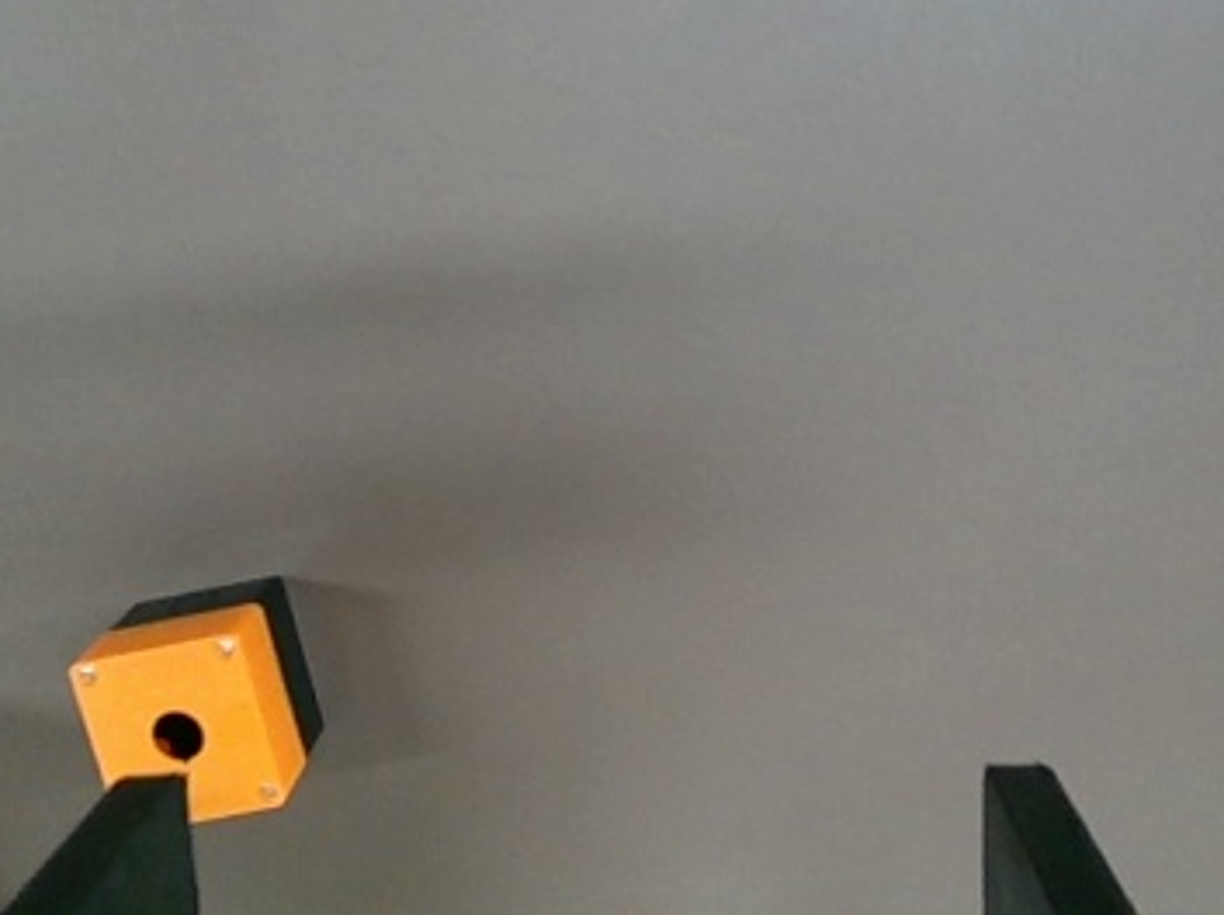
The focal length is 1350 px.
Input: Please check if the orange box's width goes beyond 200 millimetres. True or false?
Output: false
Input: How far away from the viewer does the orange box sit (mm)? Answer in a sentence.
Output: The orange box lies at roughly 536 millimetres from the camera.
